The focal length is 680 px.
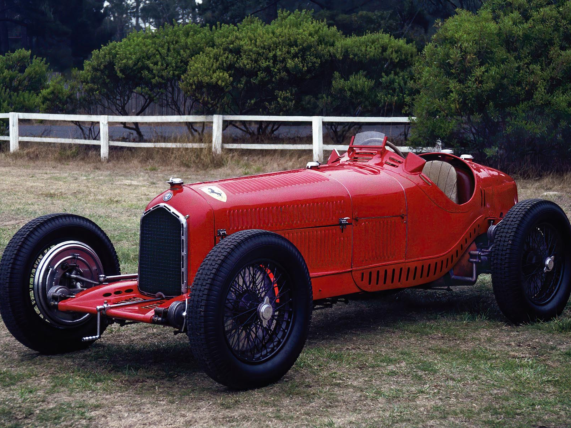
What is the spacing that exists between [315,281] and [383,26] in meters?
22.7

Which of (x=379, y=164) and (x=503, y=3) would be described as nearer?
(x=379, y=164)

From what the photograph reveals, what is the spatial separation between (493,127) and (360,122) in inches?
205

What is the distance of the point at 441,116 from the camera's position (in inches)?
530

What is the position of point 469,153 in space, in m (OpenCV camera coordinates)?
(3.66, -1.20, 13.60)

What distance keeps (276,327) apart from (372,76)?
47.4 feet

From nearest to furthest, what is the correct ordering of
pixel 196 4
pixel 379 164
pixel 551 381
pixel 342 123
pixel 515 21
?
pixel 551 381 → pixel 379 164 → pixel 515 21 → pixel 342 123 → pixel 196 4

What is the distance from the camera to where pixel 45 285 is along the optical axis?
4376 mm

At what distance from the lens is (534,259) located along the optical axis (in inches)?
215

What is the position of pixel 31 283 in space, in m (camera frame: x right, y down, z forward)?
(-1.69, 0.46, 4.50)

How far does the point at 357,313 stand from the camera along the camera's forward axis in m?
5.77

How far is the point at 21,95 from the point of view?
67.2ft

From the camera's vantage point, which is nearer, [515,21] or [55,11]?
[515,21]

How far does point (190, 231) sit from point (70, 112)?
17957 millimetres

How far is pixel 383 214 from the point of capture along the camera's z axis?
504cm

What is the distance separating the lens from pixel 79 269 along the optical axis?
182 inches

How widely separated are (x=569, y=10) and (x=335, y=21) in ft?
49.8

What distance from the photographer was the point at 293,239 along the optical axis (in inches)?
181

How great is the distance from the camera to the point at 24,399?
372 cm

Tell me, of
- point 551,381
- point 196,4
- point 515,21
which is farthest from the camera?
point 196,4

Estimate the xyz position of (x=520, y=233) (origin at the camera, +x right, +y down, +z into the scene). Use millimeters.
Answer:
(1783, 148, 5192)

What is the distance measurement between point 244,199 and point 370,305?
214 cm

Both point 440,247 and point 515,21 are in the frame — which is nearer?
point 440,247
